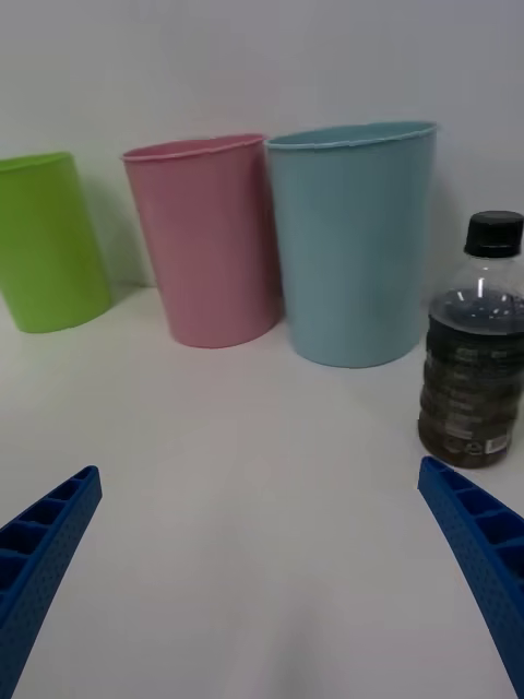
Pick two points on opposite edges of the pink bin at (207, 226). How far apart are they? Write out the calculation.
Actual span ~ 26.6 cm
Edges: (192, 140), (217, 346)
Span in the image = sqrt((217 - 192)**2 + (346 - 140)**2) = 208 px
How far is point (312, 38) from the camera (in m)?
0.462
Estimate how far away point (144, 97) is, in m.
0.564
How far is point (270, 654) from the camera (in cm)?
23.2
